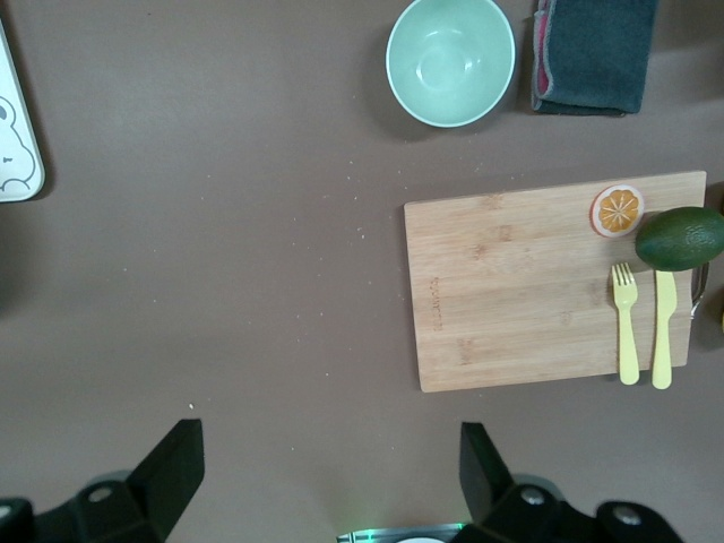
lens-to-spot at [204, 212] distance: 0.501 m
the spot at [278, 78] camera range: 0.460 m
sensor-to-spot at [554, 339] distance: 0.526 m
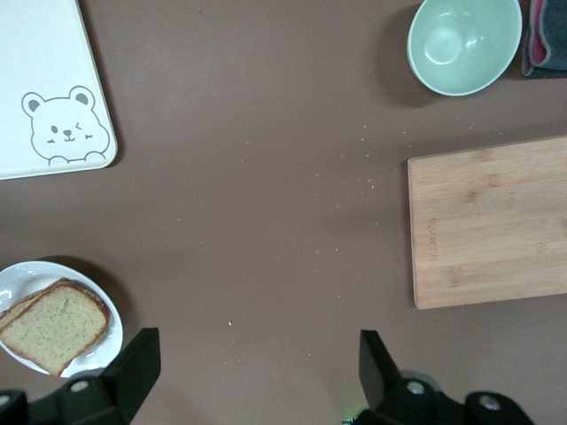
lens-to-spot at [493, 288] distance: 0.512 m
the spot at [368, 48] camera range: 0.427 m
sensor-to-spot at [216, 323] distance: 0.574 m
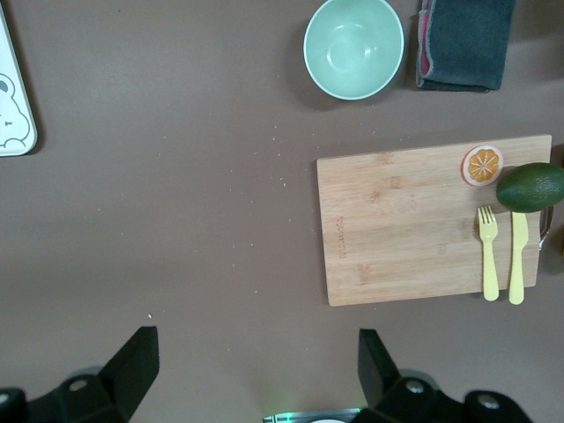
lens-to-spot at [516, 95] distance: 0.465 m
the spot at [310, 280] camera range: 0.550 m
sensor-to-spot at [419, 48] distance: 0.436 m
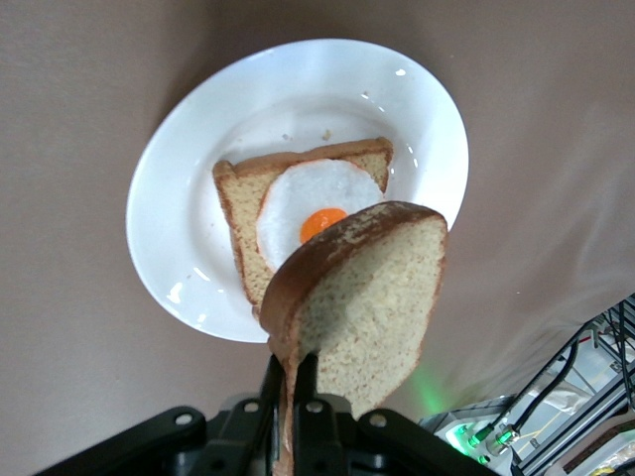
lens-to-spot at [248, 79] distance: 0.181 m
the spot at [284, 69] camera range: 0.184 m
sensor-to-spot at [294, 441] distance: 0.099 m
